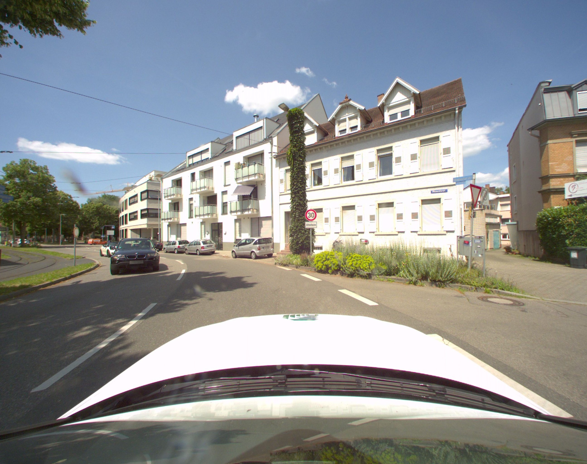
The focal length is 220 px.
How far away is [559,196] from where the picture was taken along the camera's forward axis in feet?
41.8

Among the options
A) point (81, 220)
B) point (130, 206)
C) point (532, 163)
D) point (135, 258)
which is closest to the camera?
point (135, 258)

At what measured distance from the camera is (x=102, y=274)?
1012 cm

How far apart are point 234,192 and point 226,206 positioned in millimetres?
2244

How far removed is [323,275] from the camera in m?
8.86

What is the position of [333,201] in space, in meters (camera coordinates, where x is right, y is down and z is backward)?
(2.68, -2.16, -16.46)

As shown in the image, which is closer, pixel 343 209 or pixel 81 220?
pixel 343 209

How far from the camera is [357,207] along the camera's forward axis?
15.4 metres

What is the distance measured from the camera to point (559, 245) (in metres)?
10.7

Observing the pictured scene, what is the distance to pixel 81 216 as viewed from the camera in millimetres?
76540

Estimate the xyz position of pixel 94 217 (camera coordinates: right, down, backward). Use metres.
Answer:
(-70.12, -4.48, -75.96)

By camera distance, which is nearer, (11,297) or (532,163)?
(11,297)

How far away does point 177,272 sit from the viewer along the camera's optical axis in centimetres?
979

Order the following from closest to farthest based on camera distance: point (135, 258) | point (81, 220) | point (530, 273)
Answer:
point (530, 273) < point (135, 258) < point (81, 220)

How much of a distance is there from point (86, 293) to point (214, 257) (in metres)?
12.4

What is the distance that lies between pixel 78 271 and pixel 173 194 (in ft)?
72.1

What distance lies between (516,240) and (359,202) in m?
16.4

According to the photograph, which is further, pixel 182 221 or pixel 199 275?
pixel 182 221

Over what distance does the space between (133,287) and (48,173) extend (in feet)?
216

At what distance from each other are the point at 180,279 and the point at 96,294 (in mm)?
2302

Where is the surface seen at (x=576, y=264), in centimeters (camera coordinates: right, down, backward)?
(1198, 143, -942)

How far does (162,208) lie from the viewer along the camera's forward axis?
32117 millimetres

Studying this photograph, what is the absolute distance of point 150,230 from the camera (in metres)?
41.0
